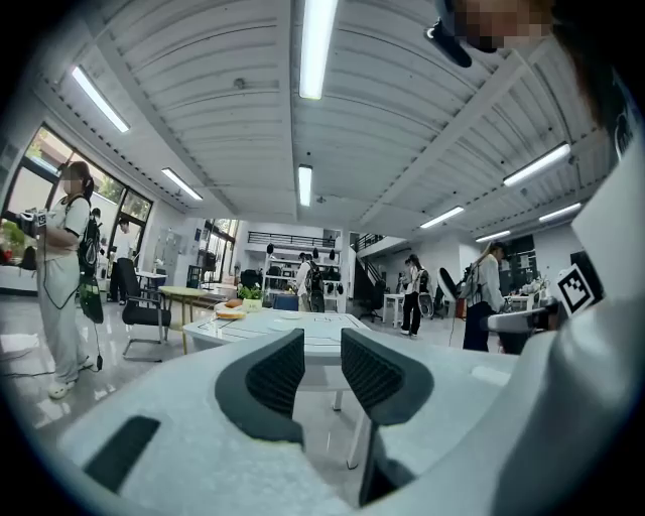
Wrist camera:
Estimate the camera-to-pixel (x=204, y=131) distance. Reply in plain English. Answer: Pixel (x=204, y=131) has a depth from the camera of 151 cm.
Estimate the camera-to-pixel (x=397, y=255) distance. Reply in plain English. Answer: Pixel (x=397, y=255) has a depth from the camera of 559 cm.
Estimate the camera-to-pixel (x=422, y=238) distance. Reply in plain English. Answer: Pixel (x=422, y=238) has a depth from the camera of 488 cm.
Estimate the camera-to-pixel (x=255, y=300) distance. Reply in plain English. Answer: Pixel (x=255, y=300) has a depth from the camera of 87 cm.
